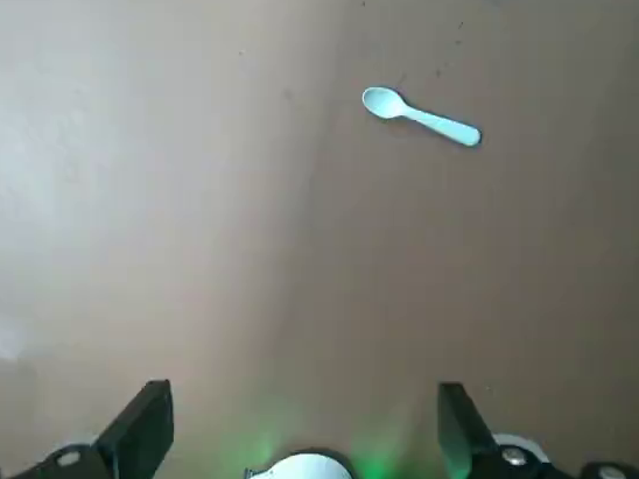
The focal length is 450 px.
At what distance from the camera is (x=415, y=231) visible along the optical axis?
598 millimetres

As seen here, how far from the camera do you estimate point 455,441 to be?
0.116 m

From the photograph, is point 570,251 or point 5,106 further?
point 570,251

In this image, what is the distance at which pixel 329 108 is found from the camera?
1.803 ft

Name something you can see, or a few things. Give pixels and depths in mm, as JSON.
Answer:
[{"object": "spoon", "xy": [420, 118], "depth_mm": 554}]

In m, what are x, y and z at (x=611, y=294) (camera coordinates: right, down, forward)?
(0.418, 0.079, 0.631)

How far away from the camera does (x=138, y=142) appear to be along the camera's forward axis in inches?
21.95

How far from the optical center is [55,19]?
51.4 centimetres

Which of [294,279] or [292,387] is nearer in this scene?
[294,279]

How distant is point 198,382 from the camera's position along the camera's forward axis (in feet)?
2.161

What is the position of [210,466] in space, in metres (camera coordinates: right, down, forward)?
(-0.167, 0.349, 0.703)

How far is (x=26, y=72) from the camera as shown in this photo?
53.1cm

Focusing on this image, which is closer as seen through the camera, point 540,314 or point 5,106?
point 5,106

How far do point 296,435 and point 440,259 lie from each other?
344 millimetres

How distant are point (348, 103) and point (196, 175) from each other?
209 mm

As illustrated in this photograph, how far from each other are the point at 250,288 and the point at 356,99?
284 mm

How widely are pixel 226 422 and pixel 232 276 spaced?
23.3 cm

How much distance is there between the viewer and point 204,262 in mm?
605
